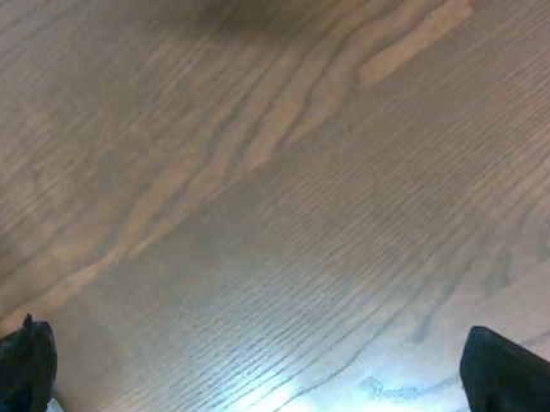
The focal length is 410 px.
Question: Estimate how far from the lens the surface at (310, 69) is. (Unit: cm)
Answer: The depth is 31.8 cm.

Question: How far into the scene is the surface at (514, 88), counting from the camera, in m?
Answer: Close to 0.311 m.

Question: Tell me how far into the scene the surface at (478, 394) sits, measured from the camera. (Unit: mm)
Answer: Close to 90 mm.

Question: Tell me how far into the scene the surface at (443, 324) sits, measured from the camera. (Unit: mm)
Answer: That's 313 mm.

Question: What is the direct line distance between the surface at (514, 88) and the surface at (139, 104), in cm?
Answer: Around 28.5 cm.

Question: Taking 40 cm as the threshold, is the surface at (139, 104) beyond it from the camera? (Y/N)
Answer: N

